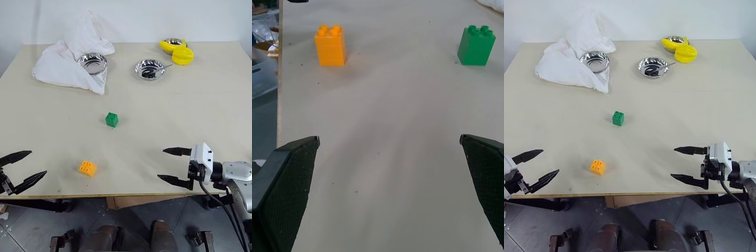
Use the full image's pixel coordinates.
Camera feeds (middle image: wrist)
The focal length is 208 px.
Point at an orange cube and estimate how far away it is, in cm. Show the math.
Pixel: (330, 46)
Opposite edges: (315, 45), (345, 45)
Span in the image = 345 - 315 = 30 px
Actual span: about 3.5 cm
Depth = focal length * actual span / span in the image = 208 * 3.5 / 30 = 24.3 cm
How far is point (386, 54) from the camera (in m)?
0.290
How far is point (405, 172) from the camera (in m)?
0.155
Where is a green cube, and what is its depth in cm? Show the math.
Pixel: (476, 45)
Opposite edges: (471, 65), (481, 26)
Span in the image = sqrt((481 - 471)^2 + (65 - 26)^2) = 40 px
Actual span: about 5.0 cm
Depth = focal length * actual span / span in the image = 208 * 5.0 / 40 = 26.0 cm
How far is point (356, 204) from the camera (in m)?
0.137
